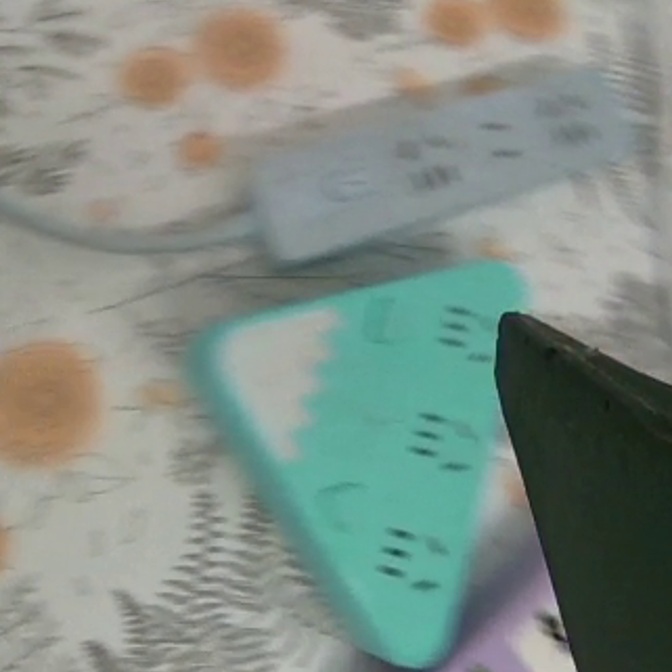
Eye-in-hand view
### If the photo were rotated 360 degrees, which side would the grey strip end up on, left or right?
right

### Suppose the photo fades out column by column, beginning on the left. Is the grey strip gone before the middle of the picture?
no

